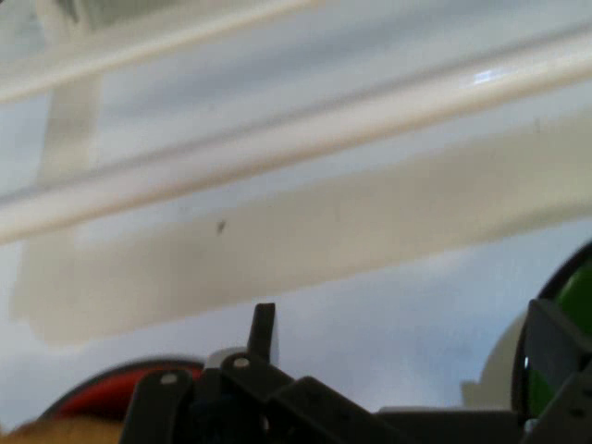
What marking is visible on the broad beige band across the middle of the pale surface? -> A small dark speck is visible on the beige band.
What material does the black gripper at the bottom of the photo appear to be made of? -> The gripper appears to be made of black plastic or dark-coated metal, with small metallic fasteners.
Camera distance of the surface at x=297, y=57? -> approximately 393mm
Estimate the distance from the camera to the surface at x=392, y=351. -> approximately 271mm
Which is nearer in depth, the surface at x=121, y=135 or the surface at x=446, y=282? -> the surface at x=446, y=282
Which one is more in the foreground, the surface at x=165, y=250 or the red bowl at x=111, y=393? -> the red bowl at x=111, y=393
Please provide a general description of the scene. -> The photo shows a pale, glossy surface crossed by broad beige bands and long, cream-coloured raised strips. A black gripper occupies the bottom edge, with part of a red, dark-rimmed round object at the lower left and part of a green one at the right. A blurry orange-brown shape is also visible in the bottom left corner.
